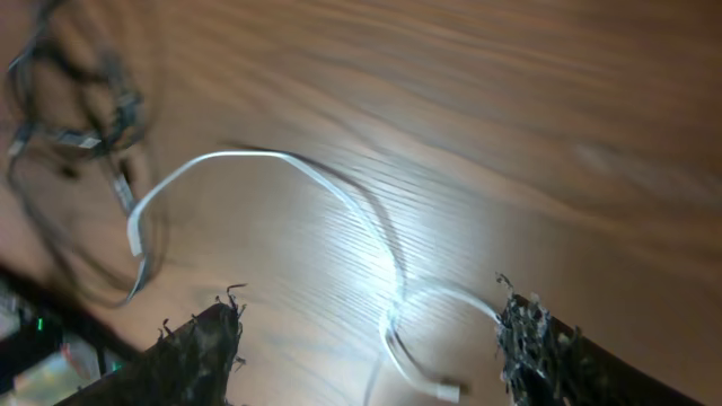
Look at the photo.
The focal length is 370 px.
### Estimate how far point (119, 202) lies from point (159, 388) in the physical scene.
~39.2 centimetres

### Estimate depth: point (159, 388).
~6.9 centimetres

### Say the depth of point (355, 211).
~27.5 centimetres

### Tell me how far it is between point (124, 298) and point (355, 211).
~36.8 centimetres

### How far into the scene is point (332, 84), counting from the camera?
~24.6 centimetres

